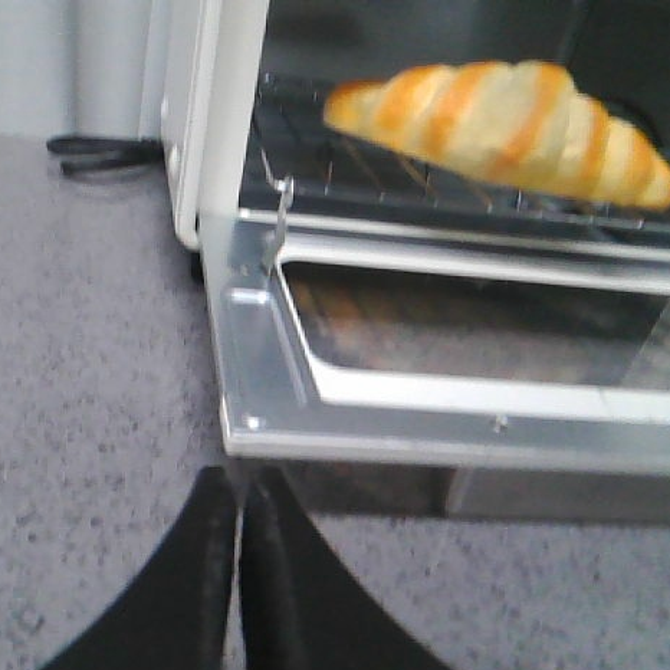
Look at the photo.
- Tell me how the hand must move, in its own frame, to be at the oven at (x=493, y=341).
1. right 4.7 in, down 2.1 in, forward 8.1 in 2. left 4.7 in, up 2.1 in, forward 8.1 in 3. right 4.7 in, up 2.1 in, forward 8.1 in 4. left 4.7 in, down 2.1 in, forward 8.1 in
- 1
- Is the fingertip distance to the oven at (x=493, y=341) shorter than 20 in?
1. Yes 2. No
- 1
